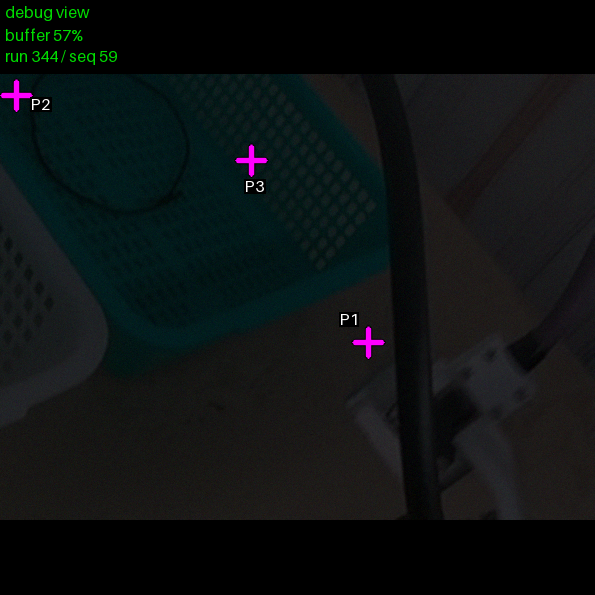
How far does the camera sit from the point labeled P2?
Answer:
Approx. 26.0 inches.
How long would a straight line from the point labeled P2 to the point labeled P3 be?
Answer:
Approx. 7.2 inches.
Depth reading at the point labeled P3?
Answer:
Approx. 27.4 inches.
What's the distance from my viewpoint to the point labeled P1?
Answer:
Approx. 26.2 inches.
